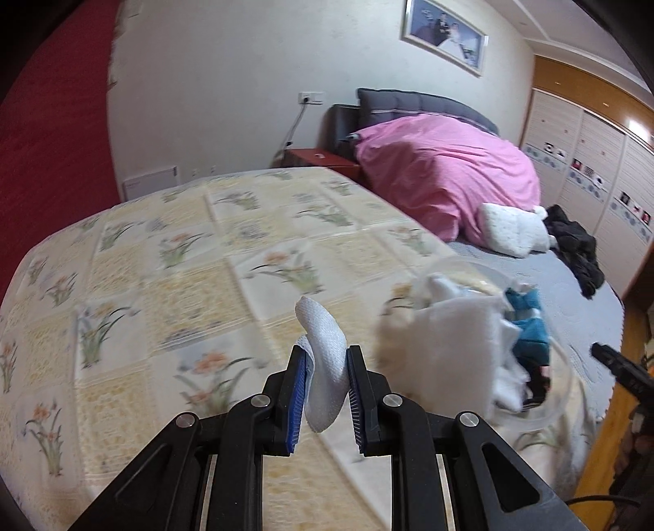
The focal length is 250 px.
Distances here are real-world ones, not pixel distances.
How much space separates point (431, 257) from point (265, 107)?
1590mm

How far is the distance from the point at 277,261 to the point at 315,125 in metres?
1.66

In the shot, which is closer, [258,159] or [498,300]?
[498,300]

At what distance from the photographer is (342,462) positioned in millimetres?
141

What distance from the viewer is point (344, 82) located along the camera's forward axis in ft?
4.41

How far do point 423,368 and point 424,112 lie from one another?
1974 mm

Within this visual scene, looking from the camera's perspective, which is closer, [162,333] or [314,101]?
[162,333]

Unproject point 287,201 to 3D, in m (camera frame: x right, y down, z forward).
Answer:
(-0.068, -0.144, 0.396)

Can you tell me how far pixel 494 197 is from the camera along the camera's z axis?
3.369 ft

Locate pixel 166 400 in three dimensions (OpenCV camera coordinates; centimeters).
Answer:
(-12.3, 8.5, 15.0)

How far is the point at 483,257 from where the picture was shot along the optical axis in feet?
3.15

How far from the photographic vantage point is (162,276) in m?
0.24

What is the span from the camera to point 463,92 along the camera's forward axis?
1.61 meters

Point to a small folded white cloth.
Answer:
(325, 360)

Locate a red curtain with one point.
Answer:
[49,143]

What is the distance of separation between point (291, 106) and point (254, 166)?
499 mm

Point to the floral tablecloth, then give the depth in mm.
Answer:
[184,294], 226 mm

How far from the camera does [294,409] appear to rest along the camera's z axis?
0.242 ft

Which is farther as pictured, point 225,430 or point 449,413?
point 449,413

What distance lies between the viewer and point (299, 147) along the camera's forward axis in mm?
1579
